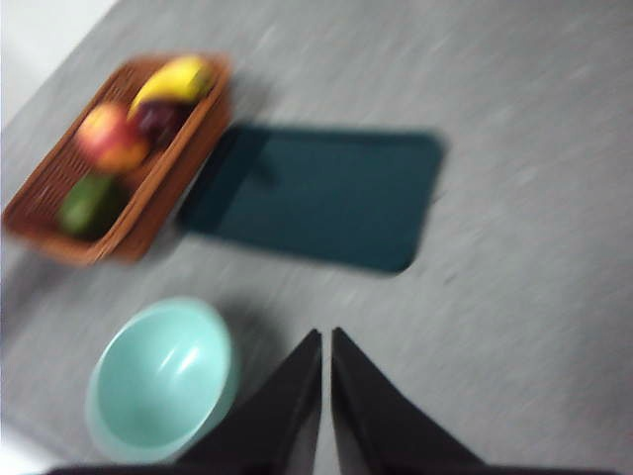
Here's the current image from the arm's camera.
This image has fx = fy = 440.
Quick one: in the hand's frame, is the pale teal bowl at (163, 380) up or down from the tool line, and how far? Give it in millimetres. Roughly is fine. In tool coordinates, the vertical delta from the gripper's pointing axis to the pale teal bowl is 187 mm down.
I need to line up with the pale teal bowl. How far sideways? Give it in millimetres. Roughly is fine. In the left-right direction, the pale teal bowl is displaced from the claw by 141 mm to the left.
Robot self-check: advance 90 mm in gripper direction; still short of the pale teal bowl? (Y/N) Y
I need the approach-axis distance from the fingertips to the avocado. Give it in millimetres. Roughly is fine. The approach-axis offset between the TCP and the avocado is 365 mm.
